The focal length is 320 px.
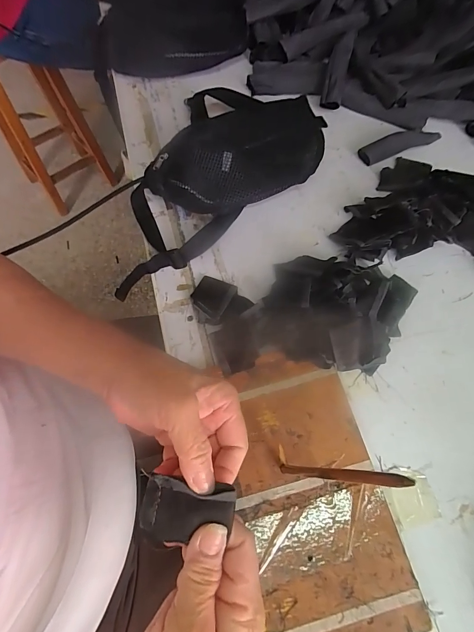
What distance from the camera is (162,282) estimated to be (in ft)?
1.368

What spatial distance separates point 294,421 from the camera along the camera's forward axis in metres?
0.343

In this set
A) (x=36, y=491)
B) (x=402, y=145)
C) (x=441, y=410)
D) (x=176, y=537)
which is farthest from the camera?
(x=402, y=145)

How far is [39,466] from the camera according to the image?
23.3cm

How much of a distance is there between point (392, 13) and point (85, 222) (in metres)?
1.269

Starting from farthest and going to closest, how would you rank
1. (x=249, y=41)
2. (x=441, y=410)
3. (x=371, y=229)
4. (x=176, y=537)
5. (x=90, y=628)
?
1. (x=249, y=41)
2. (x=371, y=229)
3. (x=441, y=410)
4. (x=90, y=628)
5. (x=176, y=537)

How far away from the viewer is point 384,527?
30.8 cm

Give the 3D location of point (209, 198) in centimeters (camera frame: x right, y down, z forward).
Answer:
(-3.6, -15.3, 41.9)

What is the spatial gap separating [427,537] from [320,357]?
0.657 ft

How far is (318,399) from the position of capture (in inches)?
13.85

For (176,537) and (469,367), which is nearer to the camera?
(176,537)

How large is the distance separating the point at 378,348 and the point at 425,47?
54.7 cm

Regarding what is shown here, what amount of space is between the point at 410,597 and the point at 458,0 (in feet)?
2.710

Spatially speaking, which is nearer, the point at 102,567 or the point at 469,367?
the point at 102,567

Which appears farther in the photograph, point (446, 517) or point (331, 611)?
point (446, 517)

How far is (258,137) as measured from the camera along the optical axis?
0.446 metres

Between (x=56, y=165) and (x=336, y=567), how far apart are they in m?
1.925

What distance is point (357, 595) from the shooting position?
0.944 ft

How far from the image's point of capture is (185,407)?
185 mm

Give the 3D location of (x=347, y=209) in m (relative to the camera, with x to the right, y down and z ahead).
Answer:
(0.160, -0.155, 0.467)

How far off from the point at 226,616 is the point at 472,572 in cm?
27.9

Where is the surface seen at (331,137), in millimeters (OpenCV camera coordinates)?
(154, -292, 526)

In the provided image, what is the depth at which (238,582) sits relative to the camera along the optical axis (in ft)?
0.594
